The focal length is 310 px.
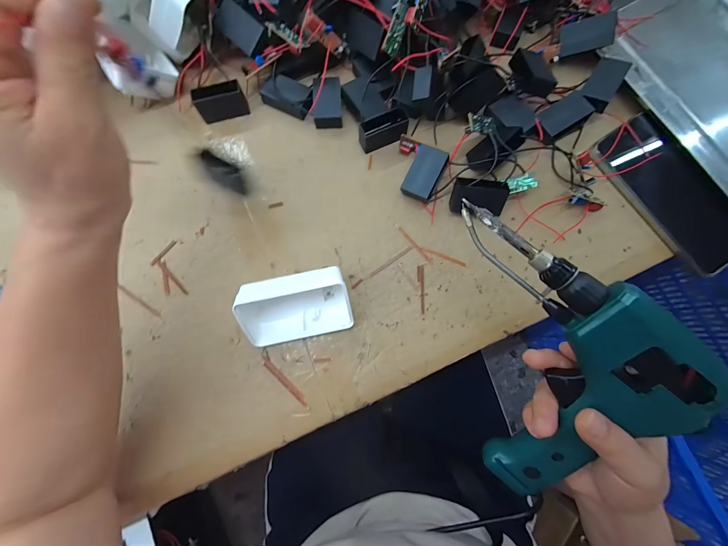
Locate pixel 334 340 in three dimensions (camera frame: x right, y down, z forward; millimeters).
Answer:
(-27, 62, 290)

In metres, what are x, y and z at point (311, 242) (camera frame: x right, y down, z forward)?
(-0.052, -0.030, 0.309)

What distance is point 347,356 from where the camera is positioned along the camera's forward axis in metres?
0.287

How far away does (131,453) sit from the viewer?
27.0cm

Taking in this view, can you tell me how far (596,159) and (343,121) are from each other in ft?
0.856

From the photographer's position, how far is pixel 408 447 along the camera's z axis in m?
0.459

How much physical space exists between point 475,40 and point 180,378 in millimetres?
433

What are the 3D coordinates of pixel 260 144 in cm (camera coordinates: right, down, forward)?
(-10.8, -13.5, 32.8)

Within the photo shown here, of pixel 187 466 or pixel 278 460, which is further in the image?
pixel 278 460

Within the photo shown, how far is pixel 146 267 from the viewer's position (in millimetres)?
302

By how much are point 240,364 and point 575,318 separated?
26.8 cm

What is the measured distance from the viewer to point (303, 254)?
306 mm

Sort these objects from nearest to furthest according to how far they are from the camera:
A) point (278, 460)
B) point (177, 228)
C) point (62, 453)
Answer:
point (62, 453)
point (177, 228)
point (278, 460)

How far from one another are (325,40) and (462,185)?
0.195 m

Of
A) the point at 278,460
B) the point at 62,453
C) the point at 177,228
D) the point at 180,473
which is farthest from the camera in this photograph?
the point at 278,460

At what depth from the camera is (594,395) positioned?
20.6 centimetres

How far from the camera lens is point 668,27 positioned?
35.5 cm

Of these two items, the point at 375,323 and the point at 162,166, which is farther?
the point at 162,166

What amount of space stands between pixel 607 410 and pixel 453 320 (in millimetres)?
125

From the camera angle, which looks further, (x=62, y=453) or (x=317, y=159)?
(x=317, y=159)

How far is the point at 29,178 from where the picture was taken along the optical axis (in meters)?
0.147

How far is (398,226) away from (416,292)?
2.68 inches

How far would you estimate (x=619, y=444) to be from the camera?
0.191 metres
